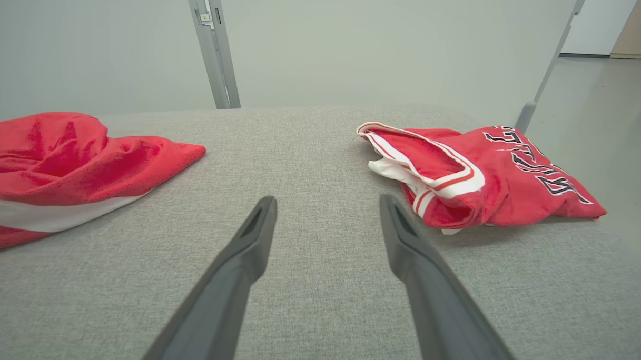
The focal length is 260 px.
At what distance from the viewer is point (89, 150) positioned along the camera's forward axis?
9.45 inches

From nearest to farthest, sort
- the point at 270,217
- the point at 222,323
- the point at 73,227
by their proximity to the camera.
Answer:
1. the point at 222,323
2. the point at 270,217
3. the point at 73,227

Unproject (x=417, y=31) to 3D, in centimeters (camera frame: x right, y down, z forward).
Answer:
(26.8, -41.0, 71.0)

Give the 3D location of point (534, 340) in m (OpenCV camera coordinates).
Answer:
(0.140, 0.105, 0.163)

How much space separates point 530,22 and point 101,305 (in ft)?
3.49

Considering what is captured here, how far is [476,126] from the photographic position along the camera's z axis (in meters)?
0.41

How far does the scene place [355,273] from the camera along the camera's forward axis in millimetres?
193

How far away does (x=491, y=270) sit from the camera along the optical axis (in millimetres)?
197

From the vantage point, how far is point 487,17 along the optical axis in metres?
0.70

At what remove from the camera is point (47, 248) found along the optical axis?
203mm

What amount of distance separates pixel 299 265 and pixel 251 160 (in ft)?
0.49

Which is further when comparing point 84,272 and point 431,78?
point 431,78

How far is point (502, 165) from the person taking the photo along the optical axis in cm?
22.8

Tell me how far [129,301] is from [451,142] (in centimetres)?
32.5

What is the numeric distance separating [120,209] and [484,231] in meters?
0.33

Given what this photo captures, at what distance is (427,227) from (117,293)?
0.810 ft

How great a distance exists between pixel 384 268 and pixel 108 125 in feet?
1.48

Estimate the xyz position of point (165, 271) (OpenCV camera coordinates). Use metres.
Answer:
(-0.117, 0.070, 0.191)

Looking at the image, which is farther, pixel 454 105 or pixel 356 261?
pixel 454 105

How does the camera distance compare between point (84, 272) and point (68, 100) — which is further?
point (68, 100)

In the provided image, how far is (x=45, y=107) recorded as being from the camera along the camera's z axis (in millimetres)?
725

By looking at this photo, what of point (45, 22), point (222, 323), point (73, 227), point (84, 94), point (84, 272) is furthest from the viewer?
point (84, 94)

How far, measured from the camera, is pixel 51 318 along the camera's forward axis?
164 millimetres
